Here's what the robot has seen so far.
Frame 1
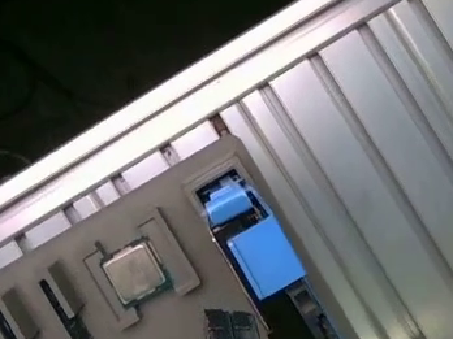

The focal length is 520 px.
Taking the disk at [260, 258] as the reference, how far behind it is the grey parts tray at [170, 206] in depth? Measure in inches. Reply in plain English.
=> Approximately 5.8 in.
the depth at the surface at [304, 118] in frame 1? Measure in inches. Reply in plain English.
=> Approximately 14.0 in.
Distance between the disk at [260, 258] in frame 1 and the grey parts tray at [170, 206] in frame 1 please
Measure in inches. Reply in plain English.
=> About 6.2 in apart.
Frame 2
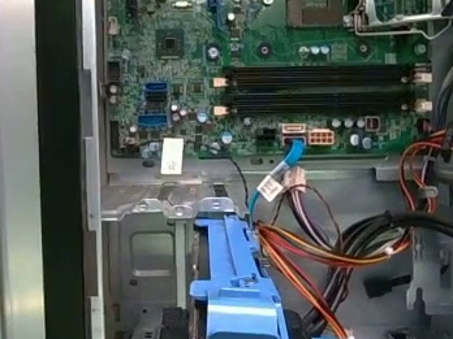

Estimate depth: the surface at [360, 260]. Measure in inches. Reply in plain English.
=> The depth is 13.7 in.
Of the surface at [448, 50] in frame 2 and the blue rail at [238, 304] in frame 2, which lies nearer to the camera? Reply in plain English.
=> Closer: the blue rail at [238, 304] in frame 2
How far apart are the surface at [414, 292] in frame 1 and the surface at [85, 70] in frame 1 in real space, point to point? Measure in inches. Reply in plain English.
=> Just about 38.1 in.
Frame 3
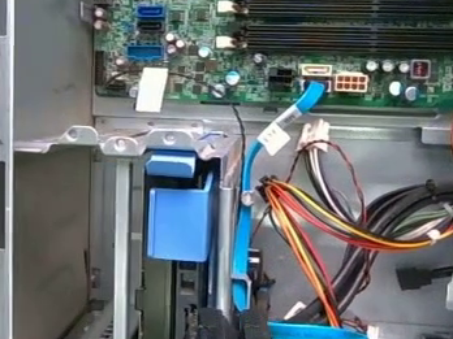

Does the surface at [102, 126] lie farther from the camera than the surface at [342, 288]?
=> yes
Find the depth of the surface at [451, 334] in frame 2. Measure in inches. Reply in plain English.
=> About 15.0 in.
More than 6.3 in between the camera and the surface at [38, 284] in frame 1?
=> yes
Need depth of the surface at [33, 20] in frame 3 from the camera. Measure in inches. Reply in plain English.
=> Its depth is about 9.6 in.
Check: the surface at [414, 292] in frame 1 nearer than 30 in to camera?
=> yes
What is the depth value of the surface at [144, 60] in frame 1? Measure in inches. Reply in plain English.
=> 45.9 in from the camera.
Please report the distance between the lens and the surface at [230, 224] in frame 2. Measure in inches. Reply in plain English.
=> I'd estimate 9.1 in.
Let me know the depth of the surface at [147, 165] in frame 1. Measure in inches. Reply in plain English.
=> Around 13.9 in.
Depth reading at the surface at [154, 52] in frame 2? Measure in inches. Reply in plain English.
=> Close to 15.0 in.
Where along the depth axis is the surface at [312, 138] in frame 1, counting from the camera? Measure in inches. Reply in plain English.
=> 14.1 in from the camera.
